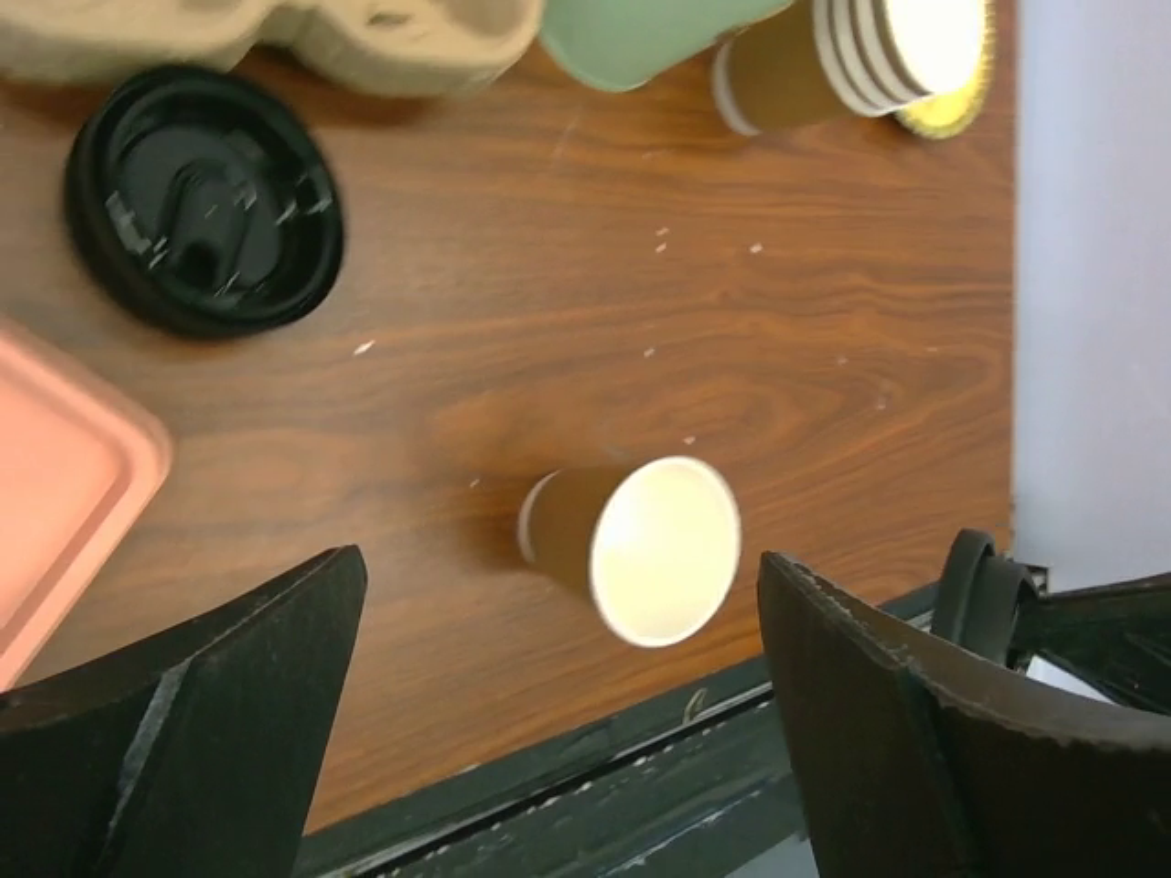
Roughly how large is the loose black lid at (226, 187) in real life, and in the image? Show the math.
Real size ≈ 9.0 cm
Endpoints: (117, 297), (295, 118)
Size in the image = √((295 - 117)² + (297 - 118)²) = 252 px
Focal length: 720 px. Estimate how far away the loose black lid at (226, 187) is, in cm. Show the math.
Depth = focal length × real size / size in the image = 720 × 9.0 / 252 = 25.7 cm
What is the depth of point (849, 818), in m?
0.095
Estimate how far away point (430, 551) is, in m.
0.363
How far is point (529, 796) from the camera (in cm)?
40.9
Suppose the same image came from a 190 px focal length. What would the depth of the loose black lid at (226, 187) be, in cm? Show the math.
Depth = focal length × real size / size in the image = 190 × 9.0 / 252 = 6.8 cm
